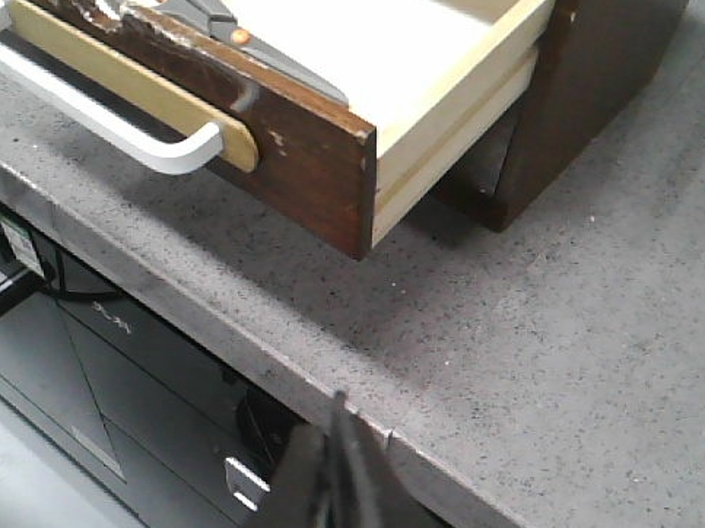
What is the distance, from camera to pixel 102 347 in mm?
694

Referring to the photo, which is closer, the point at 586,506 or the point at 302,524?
the point at 302,524

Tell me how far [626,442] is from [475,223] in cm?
17.3

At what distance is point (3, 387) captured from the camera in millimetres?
1256

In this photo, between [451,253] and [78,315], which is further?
[78,315]

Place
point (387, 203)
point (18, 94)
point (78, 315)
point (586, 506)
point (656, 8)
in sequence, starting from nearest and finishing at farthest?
point (387, 203)
point (586, 506)
point (656, 8)
point (18, 94)
point (78, 315)

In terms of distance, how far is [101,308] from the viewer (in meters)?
0.610

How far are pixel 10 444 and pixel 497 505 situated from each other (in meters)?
1.197

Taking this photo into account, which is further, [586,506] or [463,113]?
[586,506]

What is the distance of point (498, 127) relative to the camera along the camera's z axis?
1.446 feet

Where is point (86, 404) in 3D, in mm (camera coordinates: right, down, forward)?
(-335, 178, 892)

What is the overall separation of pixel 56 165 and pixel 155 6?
5.97 inches

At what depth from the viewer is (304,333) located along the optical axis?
429mm

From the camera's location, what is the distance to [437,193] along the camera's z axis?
19.98 inches

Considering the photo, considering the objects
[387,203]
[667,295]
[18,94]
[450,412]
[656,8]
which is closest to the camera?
[387,203]

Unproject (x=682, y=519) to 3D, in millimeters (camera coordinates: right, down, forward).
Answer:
(166, 129, 371)

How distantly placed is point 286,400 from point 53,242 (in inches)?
10.23

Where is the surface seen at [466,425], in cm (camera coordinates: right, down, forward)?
(6.2, 8.9, 39.7)

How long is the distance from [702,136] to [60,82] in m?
0.475

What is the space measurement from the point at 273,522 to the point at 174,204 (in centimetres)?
42.8

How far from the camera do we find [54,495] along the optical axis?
4.118 ft

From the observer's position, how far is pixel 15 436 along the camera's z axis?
1.320 meters

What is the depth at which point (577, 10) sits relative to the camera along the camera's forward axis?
1.224 ft
